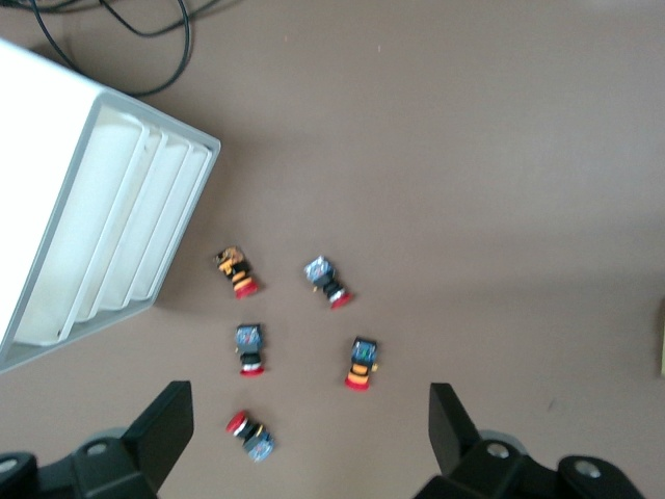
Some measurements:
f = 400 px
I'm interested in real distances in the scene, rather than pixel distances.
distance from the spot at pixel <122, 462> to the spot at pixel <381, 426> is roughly 60.1 centimeters
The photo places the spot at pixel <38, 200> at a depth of 34.8 centimeters.
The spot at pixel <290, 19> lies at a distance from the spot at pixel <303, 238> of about 32.3 centimeters.
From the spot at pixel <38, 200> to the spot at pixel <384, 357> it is 48.6 centimeters.
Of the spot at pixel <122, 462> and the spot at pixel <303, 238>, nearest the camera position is the spot at pixel <122, 462>.
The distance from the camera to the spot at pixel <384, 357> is 63.1 centimeters.
